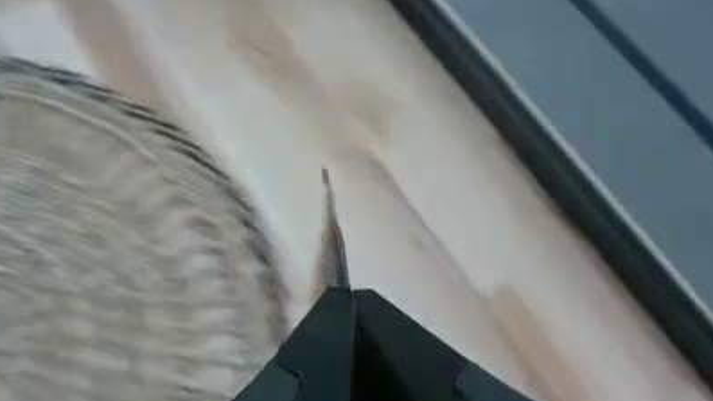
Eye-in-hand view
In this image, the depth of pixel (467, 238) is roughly 15.3 in.
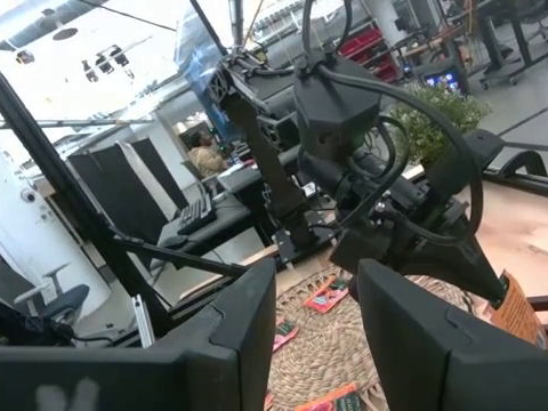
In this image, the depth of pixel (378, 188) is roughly 11.2 in.
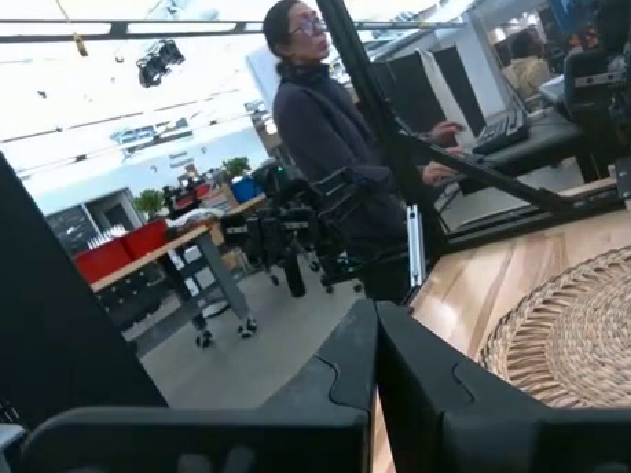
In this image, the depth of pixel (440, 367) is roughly 2.7 in.
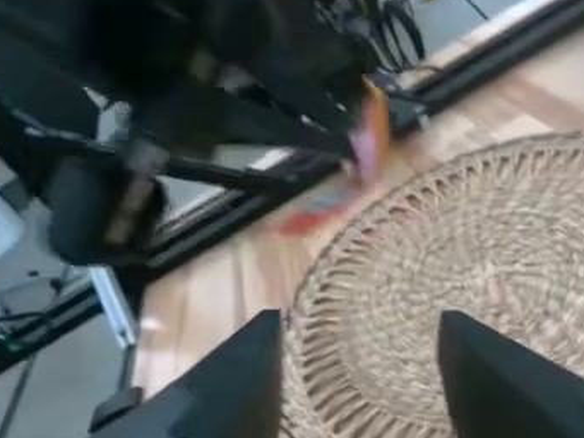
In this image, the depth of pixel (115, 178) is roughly 8.3 in.
